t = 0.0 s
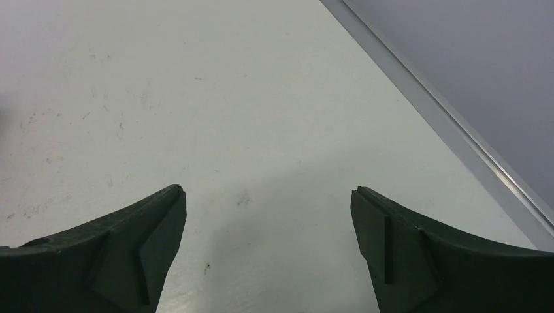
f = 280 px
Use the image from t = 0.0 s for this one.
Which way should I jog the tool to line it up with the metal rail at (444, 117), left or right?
right
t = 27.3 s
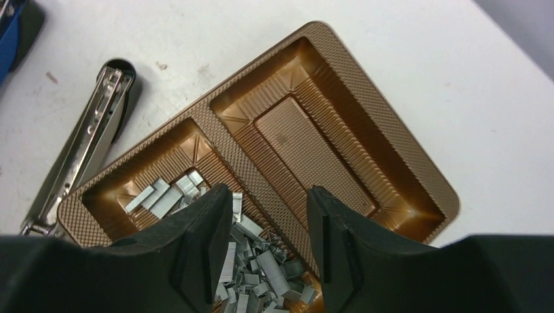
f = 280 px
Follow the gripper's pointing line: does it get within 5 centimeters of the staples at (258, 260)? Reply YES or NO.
NO
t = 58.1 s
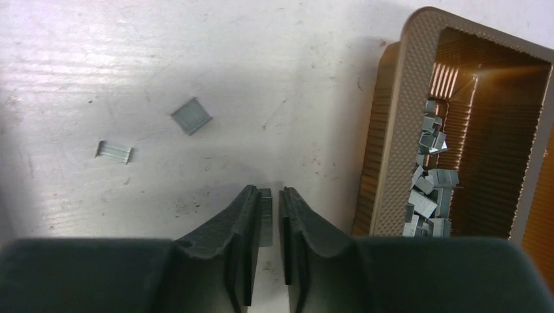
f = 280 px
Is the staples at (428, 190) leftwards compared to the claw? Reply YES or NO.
NO
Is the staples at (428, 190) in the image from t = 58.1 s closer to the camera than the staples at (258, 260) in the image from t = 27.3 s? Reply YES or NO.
YES
